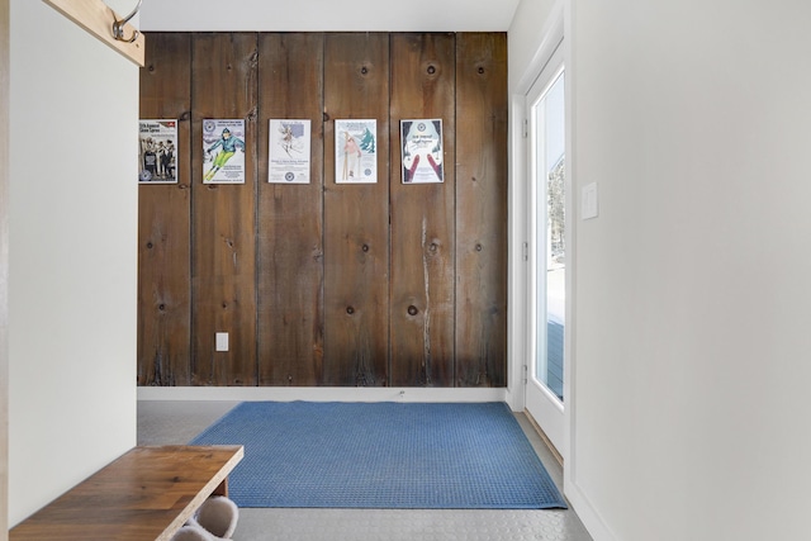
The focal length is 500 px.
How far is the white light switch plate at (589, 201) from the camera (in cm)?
156.6
